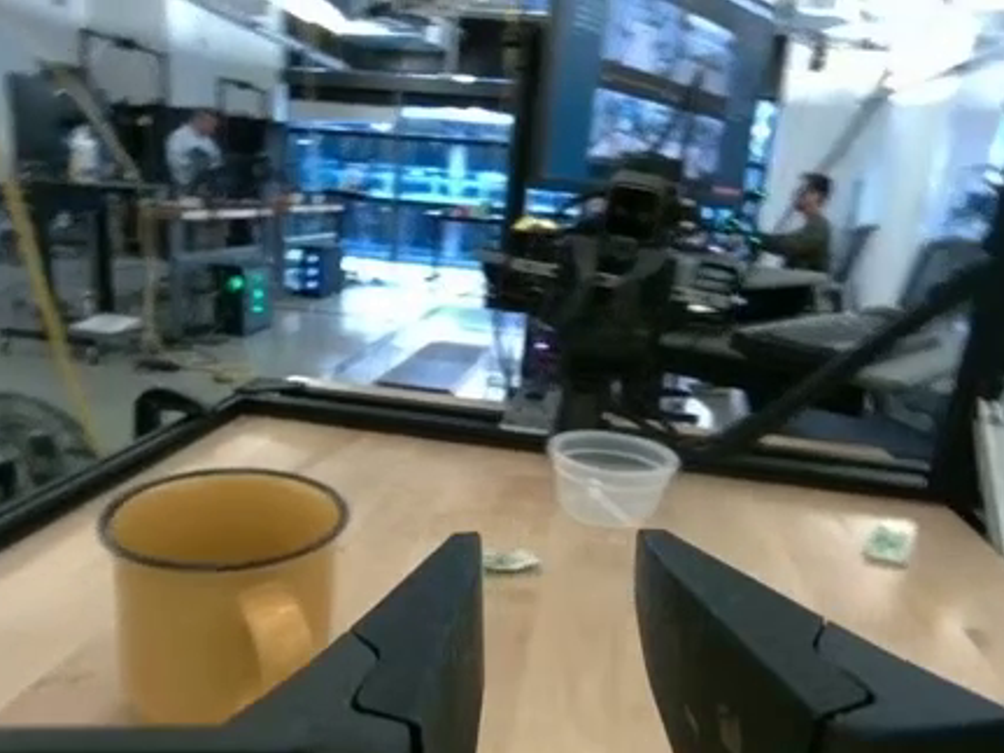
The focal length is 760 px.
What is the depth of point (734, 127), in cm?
162.3
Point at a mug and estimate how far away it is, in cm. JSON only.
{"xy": [222, 535], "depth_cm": 40.8}
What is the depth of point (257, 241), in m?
5.438
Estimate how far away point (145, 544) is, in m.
0.371
